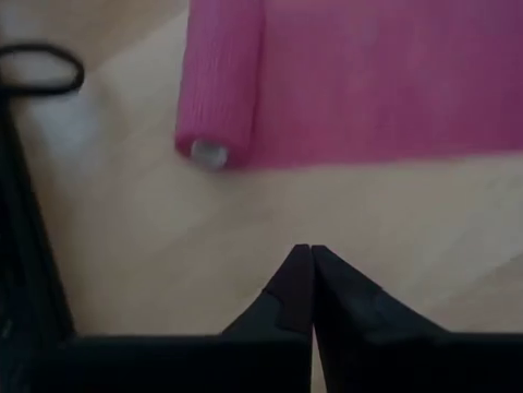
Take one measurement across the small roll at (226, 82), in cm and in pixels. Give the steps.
Actual span ≈ 3.7 cm
Opposite edges: (182, 78), (257, 86)
Span in the image = √((257 - 182)² + (86 - 78)²) = 75 px
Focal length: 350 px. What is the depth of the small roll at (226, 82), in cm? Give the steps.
Distance from the camera = focal length · actual span / span in the image = 350 · 3.7 / 75 = 17.3 cm
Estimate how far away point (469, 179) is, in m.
0.162
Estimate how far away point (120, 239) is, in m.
0.189
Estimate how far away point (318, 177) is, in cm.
17.7
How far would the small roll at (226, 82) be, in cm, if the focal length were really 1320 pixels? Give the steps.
Distance from the camera = focal length · actual span / span in the image = 1320 · 3.7 / 75 = 65.1 cm
